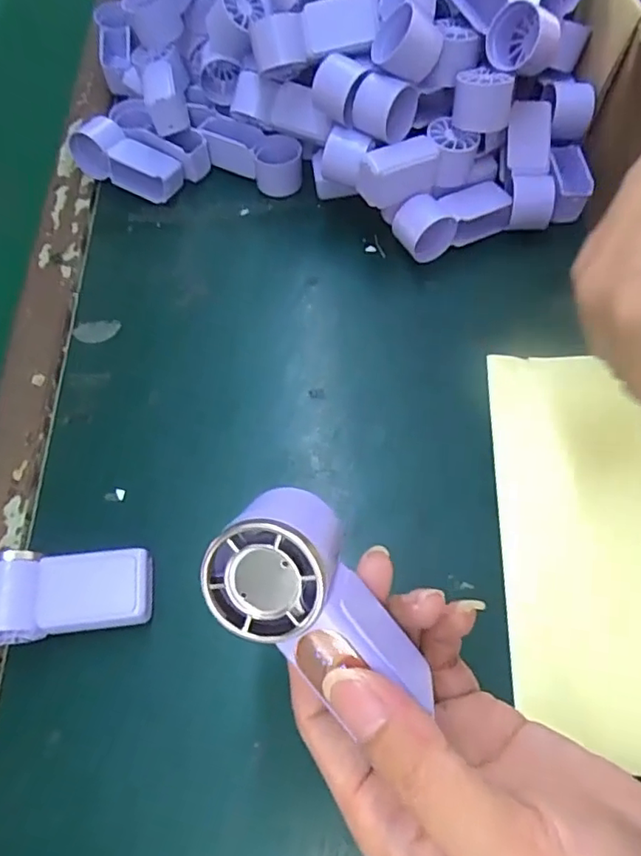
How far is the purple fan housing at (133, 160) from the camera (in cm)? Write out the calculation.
Endpoints: (74, 131), (176, 193)
True size ≈ 9.8 cm
Apparent size = √((176 - 74)² + (193 - 131)²) = 119 px
Focal length ≈ 580 px
Depth = focal length · true size / apparent size = 580 · 9.8 / 119 = 47.8 cm
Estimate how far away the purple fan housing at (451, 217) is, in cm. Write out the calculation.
Endpoints: (397, 240), (507, 193)
True size ≈ 9.1 cm
Apparent size = √((507 - 397)² + (240 - 193)²) = 120 px
Depth = focal length · true size / apparent size = 580 · 9.1 / 120 = 44.0 cm
